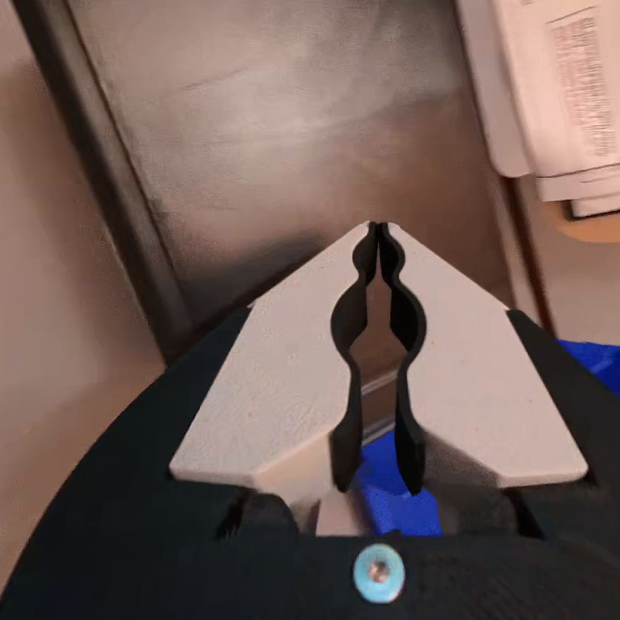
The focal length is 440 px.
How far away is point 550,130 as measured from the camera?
0.313 m

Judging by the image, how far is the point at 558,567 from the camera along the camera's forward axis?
50 millimetres

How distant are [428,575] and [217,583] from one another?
0.92 inches

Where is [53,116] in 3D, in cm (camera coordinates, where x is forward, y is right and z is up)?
(33.3, -17.6, 14.1)

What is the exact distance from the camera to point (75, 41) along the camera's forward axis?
146 mm

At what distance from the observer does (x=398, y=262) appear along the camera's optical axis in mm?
111

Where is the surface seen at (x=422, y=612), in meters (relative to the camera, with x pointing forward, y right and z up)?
(0.049, 0.013, -0.031)

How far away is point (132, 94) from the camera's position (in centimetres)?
15.3

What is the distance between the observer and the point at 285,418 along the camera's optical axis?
0.075 m

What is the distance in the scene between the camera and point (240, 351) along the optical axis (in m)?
0.088

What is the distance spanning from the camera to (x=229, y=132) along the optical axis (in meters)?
0.163

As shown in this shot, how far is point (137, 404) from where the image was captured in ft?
0.268

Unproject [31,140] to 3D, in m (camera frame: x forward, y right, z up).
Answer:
(0.333, -0.188, 0.123)
